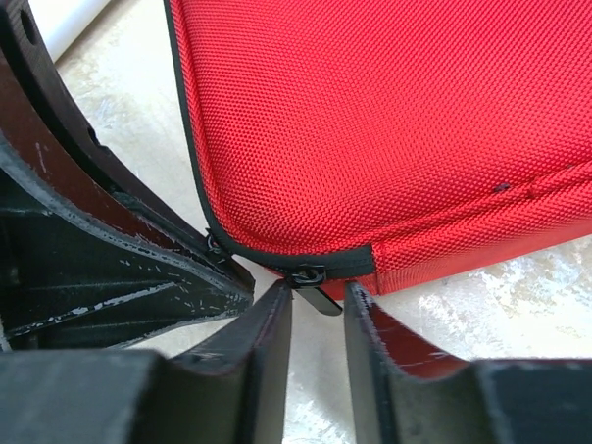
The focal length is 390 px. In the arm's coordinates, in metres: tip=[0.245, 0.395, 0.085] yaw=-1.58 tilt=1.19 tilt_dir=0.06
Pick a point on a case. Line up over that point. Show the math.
Case: pixel (392, 118)
Going straight down, the gripper lands at: (317, 287)
Error right in the picture: about 0.031 m
Error up in the picture: about 0.052 m
Picture right, in the arm's axes = (cos(yaw), sin(yaw)) = (cos(-1.58), sin(-1.58)) = (-0.009, -1.000)
Picture up, in the arm's axes = (-sin(yaw), cos(yaw)) = (1.000, -0.009)
Move = error right * picture right + error up * picture up = 0.031 * (-0.009, -1.000) + 0.052 * (1.000, -0.009) = (0.052, -0.031) m
Goal = tip + move = (0.245, 0.395) + (0.052, -0.031) = (0.297, 0.364) m
Length of the move = sqrt(0.052^2 + (-0.031)^2) = 0.061 m
Lined up already (within 0.02 m)? 0.061 >= 0.02, so no
